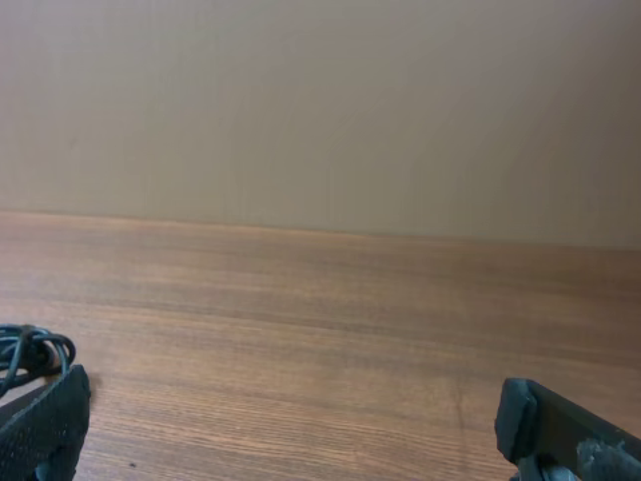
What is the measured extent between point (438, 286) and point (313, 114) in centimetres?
27.3

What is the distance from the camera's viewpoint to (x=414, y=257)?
1.871 ft

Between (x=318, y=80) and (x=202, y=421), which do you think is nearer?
(x=202, y=421)

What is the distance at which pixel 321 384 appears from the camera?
35.8 cm

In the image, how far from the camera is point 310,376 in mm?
366

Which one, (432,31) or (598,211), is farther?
(598,211)

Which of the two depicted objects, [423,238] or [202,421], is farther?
[423,238]

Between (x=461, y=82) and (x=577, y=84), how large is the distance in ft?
0.44

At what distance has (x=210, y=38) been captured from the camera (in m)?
0.55

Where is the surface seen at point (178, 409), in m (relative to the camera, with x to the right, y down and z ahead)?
(-0.109, 0.130, 0.327)

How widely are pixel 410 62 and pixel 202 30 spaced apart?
0.27 m

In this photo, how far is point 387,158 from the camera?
0.59m

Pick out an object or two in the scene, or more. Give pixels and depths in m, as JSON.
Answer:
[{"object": "plain beige wall", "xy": [305, 107], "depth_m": 0.572}]

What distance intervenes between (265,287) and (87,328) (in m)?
0.18

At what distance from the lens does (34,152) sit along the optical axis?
2.100 ft

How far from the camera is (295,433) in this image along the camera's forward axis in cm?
31.3

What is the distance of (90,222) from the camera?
646 millimetres

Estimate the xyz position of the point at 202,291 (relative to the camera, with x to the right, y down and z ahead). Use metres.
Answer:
(-0.133, 0.058, 0.481)
